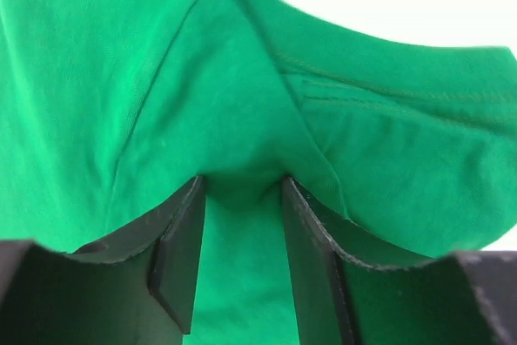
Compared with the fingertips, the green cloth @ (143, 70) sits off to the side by 0.041 m to the left.
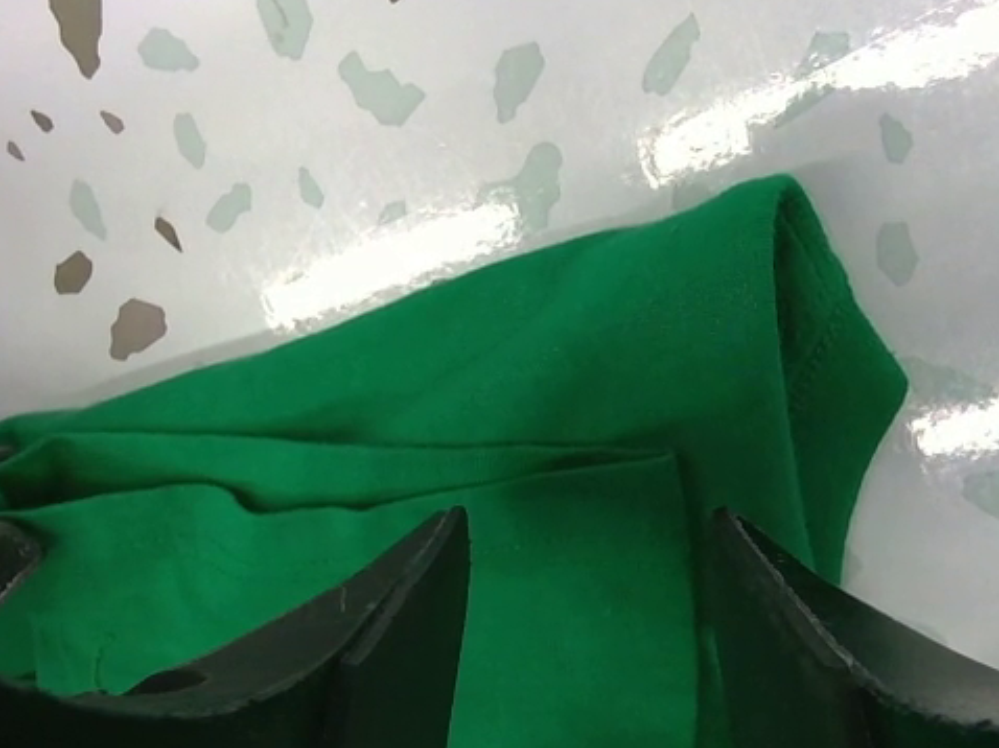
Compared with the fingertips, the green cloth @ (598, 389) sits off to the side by 0.002 m to the right.
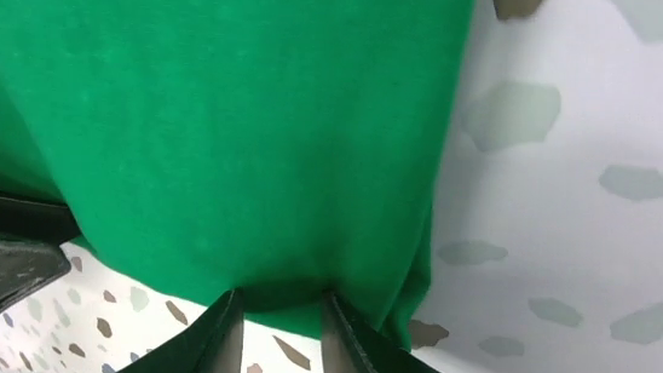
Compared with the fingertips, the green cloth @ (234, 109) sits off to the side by 0.012 m to the left.
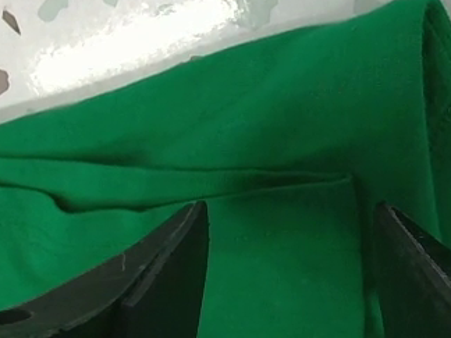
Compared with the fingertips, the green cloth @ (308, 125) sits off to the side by 0.005 m to the right.
